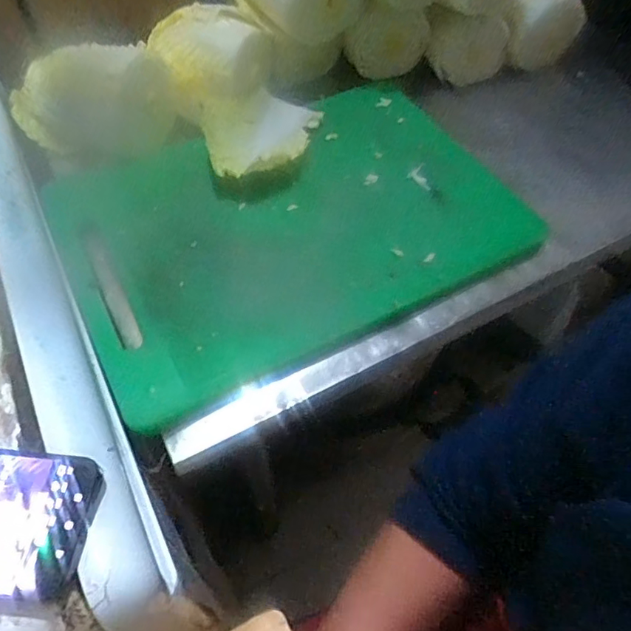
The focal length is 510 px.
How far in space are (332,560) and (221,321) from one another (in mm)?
336

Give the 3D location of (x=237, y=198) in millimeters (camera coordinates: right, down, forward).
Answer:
(-81, -122, 538)

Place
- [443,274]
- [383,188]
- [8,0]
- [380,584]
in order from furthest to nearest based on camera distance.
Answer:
[8,0]
[383,188]
[443,274]
[380,584]

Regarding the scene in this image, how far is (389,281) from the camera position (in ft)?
1.637

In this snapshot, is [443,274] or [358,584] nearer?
[358,584]

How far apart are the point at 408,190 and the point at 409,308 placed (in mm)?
151

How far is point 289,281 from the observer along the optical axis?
19.86 inches

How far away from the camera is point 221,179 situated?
531 mm

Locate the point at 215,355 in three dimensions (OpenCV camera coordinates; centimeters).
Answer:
(-8.8, 3.5, 45.1)

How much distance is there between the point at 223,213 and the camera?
0.532 m

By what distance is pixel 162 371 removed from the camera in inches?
17.15

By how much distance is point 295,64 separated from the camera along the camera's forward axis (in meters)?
0.637

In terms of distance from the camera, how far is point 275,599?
0.606 meters

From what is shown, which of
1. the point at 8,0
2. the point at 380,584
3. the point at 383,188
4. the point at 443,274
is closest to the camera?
the point at 380,584

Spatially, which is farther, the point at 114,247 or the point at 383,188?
the point at 383,188

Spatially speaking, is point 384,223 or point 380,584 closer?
point 380,584

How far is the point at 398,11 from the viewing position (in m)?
0.606

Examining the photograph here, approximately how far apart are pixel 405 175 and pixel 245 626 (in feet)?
1.772

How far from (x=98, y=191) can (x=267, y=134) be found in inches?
8.13

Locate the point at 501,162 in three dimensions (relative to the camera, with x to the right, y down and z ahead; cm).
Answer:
(22.7, -18.6, 62.9)

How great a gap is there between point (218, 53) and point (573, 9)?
1.534ft

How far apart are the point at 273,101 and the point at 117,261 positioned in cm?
27.5

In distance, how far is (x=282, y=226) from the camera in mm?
534
